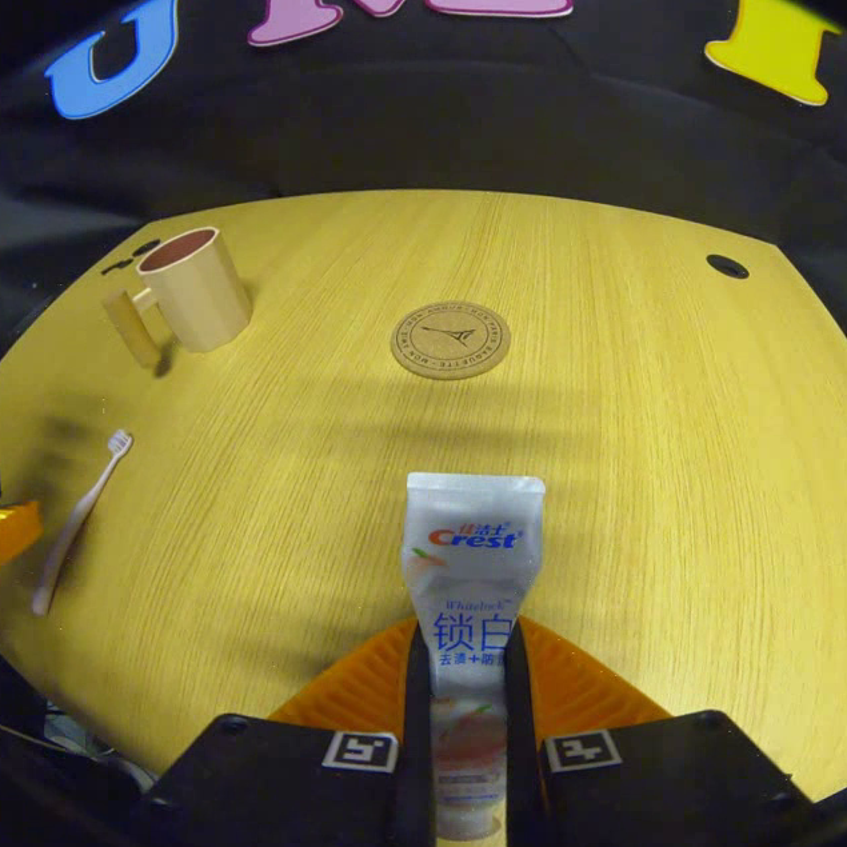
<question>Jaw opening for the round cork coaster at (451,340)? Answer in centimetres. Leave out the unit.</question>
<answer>9.2</answer>
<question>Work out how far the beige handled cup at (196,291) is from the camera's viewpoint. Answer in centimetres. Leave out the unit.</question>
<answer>28.3</answer>
